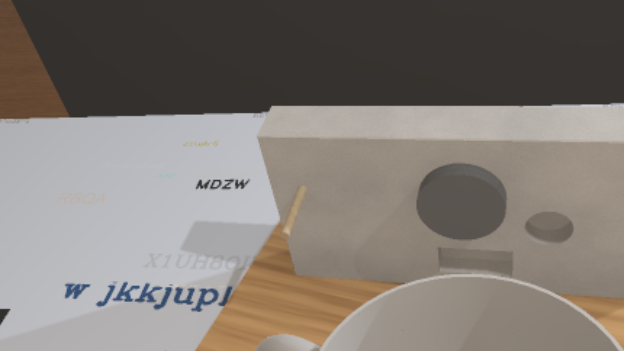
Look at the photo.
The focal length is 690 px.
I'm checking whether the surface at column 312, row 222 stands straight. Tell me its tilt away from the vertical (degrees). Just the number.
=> 0
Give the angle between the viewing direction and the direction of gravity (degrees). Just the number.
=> 52
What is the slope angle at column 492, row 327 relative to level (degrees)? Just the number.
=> 90
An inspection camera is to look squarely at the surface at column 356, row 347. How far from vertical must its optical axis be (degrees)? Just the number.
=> 90
